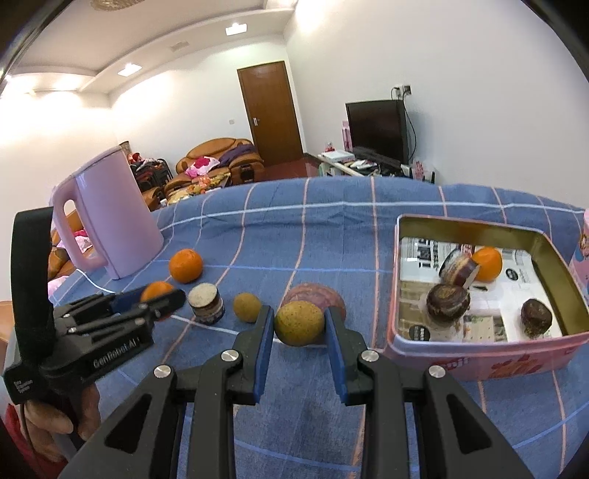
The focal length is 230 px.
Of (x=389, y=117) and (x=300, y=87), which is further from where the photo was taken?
(x=300, y=87)

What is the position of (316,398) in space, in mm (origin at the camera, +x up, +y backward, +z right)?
(-99, -132, 13)

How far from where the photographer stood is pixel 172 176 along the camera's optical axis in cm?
360.2

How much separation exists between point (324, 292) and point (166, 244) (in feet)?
1.140

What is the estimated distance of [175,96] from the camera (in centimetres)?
287.5

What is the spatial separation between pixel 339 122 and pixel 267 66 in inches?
89.70

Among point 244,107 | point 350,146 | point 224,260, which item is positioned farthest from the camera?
point 244,107

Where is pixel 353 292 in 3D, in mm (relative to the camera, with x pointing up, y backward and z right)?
(-37, -208, 54)

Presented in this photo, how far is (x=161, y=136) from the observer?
317.5 centimetres

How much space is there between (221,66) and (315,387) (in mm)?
4576

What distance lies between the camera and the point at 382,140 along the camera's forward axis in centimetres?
140.2

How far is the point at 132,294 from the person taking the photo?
0.169 meters

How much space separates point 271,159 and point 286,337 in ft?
14.242

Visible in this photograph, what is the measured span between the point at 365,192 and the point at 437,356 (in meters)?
0.211

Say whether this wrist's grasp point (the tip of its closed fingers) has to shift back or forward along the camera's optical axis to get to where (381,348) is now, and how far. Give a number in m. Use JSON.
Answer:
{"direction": "forward", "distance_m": 0.025}

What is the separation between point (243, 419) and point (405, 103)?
1.736 metres

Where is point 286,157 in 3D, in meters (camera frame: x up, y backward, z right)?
(1.856, -4.066, -0.201)

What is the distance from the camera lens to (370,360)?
7.2 cm

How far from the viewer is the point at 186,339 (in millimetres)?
193

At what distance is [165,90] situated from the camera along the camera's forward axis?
9.012ft

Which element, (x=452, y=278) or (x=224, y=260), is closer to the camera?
(x=452, y=278)

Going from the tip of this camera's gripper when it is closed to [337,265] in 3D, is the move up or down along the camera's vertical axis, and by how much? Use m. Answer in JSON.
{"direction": "up", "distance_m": 0.025}

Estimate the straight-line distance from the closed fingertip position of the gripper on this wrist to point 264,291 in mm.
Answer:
109

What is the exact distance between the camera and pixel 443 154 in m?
1.052

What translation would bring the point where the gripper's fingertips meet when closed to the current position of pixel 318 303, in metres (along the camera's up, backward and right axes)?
(0.003, -0.022, 0.014)

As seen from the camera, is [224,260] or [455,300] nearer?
[455,300]

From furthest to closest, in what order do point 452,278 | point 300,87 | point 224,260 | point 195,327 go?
point 300,87 → point 224,260 → point 195,327 → point 452,278
